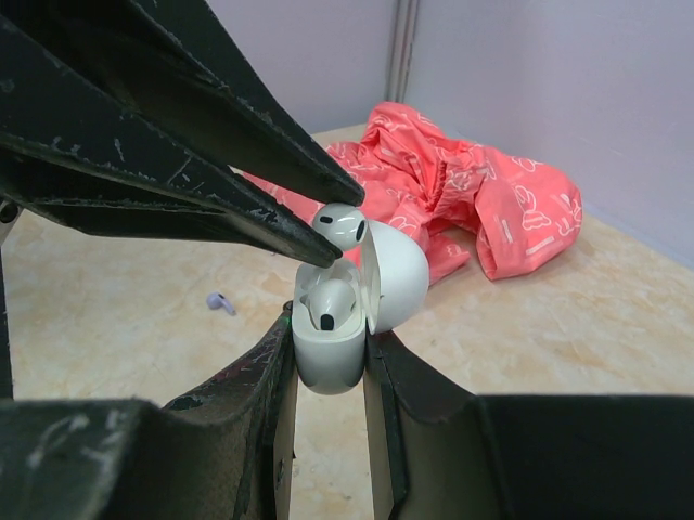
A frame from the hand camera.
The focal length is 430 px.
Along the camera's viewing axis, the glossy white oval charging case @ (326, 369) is 0.112 m out.
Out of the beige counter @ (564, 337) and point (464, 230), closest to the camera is the beige counter @ (564, 337).
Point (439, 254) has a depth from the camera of 0.491 m.
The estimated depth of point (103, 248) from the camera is 0.491 m.
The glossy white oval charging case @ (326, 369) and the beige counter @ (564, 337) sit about 0.390 m from each other.
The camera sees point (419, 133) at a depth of 0.526 m.
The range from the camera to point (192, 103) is 0.101 m.
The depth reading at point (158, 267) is 0.472 m.
